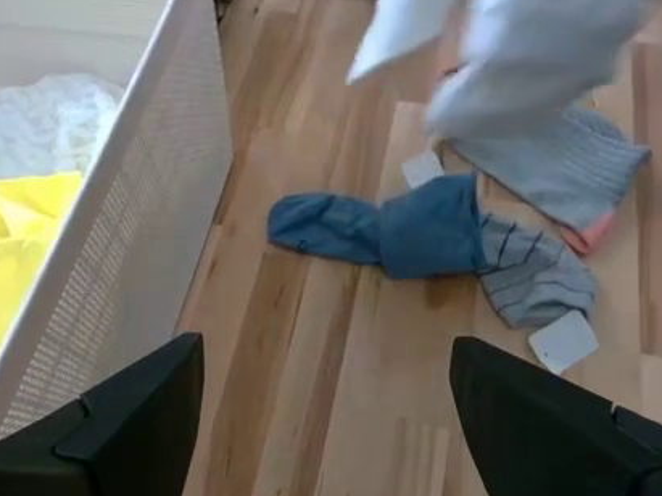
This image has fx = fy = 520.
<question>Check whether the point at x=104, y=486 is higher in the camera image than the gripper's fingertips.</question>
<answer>No.</answer>
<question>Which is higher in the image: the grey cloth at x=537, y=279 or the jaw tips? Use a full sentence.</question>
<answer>In the image, the grey cloth at x=537, y=279 appears higher than the jaw tips.</answer>
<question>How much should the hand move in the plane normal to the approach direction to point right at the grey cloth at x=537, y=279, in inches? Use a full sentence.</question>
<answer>It's 7.6in to the right and 3.4in down in the gripper's frame.</answer>
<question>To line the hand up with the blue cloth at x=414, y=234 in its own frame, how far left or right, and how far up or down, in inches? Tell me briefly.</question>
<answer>Shift 3.8in to the right and 2.2in down.</answer>
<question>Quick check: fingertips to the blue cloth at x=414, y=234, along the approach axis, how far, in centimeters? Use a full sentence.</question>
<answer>Projected onto the approach axis, the distance from the fingertips to the blue cloth at x=414, y=234 comes to 31.3cm.</answer>
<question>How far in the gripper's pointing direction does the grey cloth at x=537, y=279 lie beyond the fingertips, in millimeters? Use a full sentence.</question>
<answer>The approach depth from the fingertips to the grey cloth at x=537, y=279 is about 290mm.</answer>
